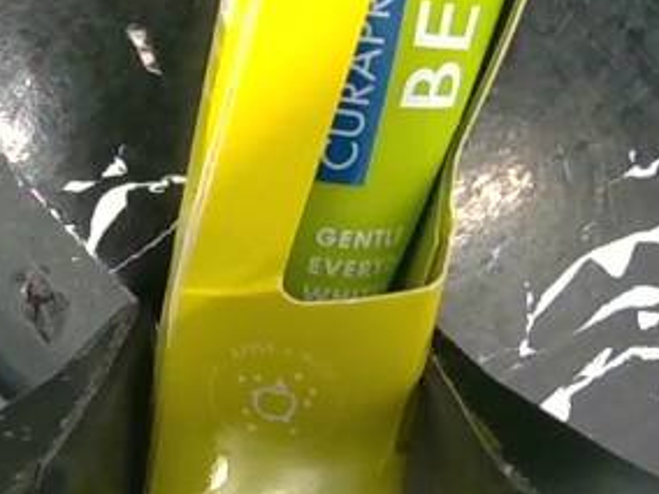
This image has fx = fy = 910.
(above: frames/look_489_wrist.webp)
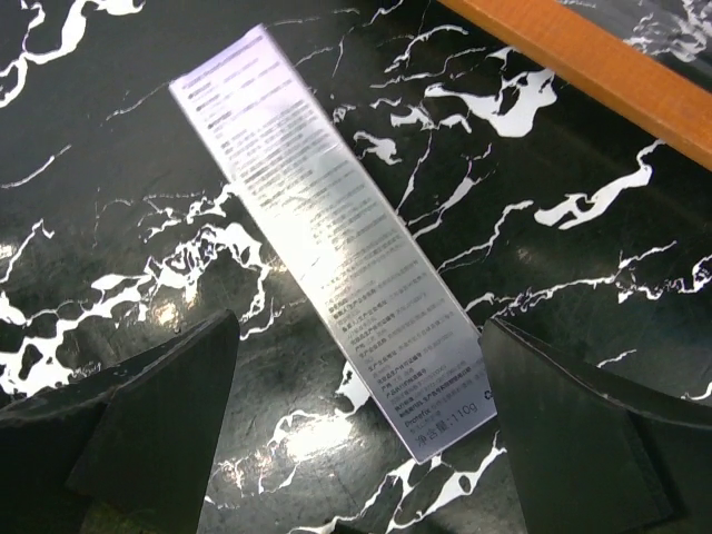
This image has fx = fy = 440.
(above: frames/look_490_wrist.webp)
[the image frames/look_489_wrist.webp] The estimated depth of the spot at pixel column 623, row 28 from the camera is 133 mm.
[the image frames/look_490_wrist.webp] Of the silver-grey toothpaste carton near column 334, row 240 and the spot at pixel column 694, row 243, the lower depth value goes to the silver-grey toothpaste carton near column 334, row 240.
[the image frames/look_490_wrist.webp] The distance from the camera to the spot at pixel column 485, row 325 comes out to 145 mm.
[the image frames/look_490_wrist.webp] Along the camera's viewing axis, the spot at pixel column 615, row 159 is 186 mm out.
